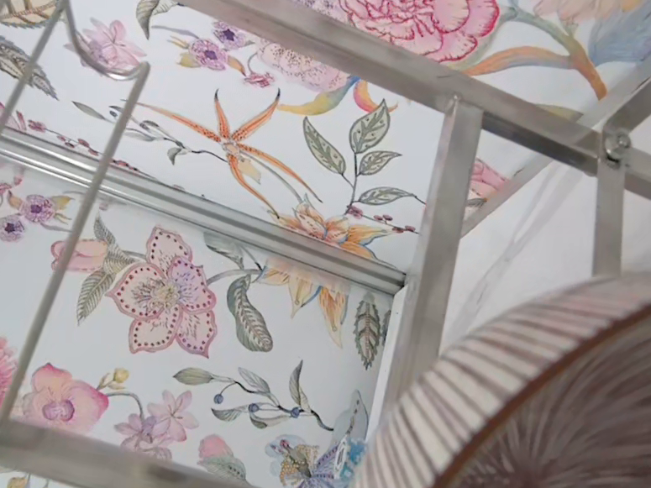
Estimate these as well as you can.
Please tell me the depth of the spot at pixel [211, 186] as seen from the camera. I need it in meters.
Its depth is about 0.761 meters.
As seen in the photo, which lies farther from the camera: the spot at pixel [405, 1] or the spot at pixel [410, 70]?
The spot at pixel [405, 1] is the farther one.
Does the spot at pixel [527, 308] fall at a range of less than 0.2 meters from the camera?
yep
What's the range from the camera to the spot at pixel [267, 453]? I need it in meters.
It's roughly 0.736 meters from the lens.
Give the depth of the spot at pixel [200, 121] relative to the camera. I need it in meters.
Roughly 0.645 meters from the viewpoint.
